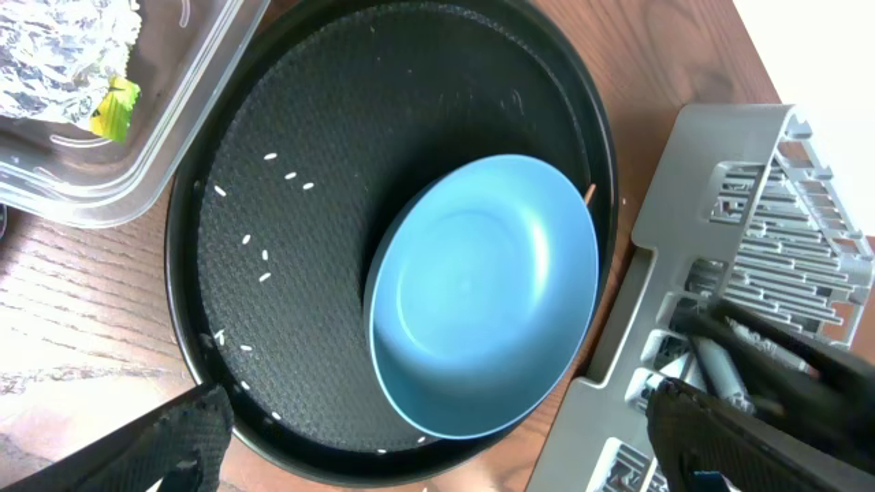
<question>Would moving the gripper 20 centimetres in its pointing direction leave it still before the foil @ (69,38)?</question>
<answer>No</answer>
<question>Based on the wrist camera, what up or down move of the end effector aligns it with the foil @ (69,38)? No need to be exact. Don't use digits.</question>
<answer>Up seven centimetres</answer>
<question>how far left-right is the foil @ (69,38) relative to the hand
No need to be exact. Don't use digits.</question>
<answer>Left sixteen centimetres</answer>
